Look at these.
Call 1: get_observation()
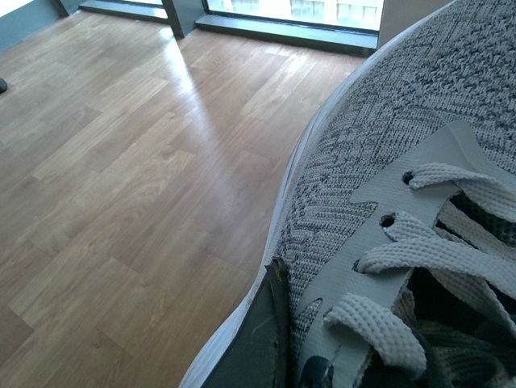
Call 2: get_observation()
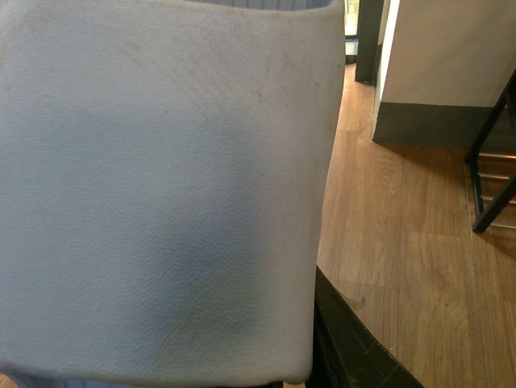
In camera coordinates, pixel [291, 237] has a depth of 6.6cm.
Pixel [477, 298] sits 53.8cm from the camera.
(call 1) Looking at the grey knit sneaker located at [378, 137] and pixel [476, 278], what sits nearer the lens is pixel [476, 278].
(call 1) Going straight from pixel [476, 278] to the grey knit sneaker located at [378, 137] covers 4.6cm.
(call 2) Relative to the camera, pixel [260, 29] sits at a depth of 6.4cm.
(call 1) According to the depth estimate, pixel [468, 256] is 6.8cm from the camera.
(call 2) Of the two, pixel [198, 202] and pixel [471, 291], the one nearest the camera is pixel [198, 202].
